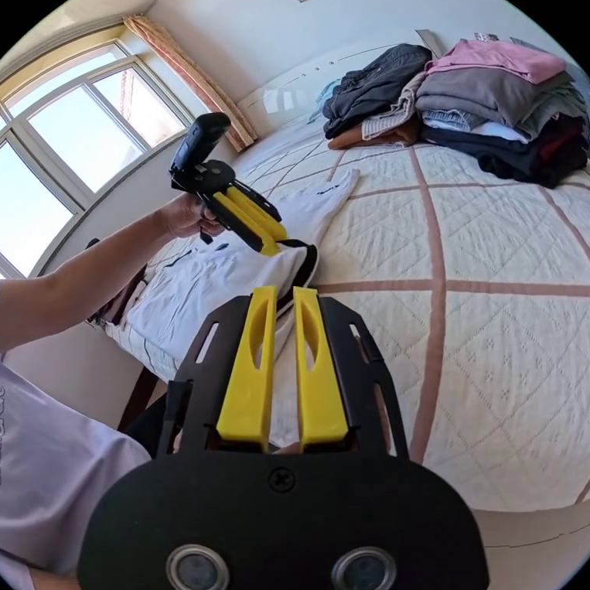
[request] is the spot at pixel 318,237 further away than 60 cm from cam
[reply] No
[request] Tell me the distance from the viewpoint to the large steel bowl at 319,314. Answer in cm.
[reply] No large steel bowl in this image
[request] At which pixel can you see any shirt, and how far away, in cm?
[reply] 225,280, 35.1 cm
